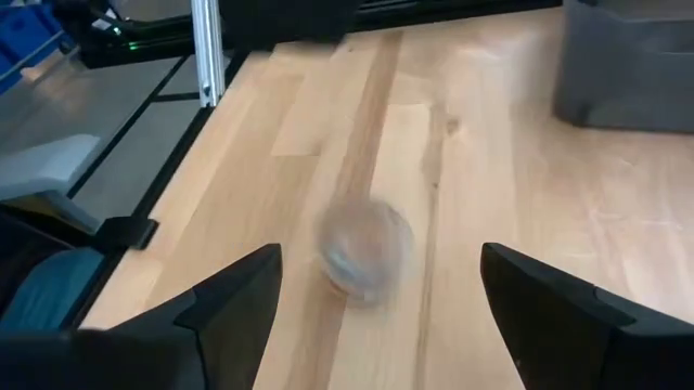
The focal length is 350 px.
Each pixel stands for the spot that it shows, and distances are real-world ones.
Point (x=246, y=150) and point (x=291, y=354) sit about 183 mm from each other.
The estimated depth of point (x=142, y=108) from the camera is 2147 mm.
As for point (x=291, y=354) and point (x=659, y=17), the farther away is point (x=659, y=17).
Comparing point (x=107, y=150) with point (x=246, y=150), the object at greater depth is point (x=107, y=150).
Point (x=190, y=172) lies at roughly 311 mm from the camera.
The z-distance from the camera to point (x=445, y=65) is 313 mm.
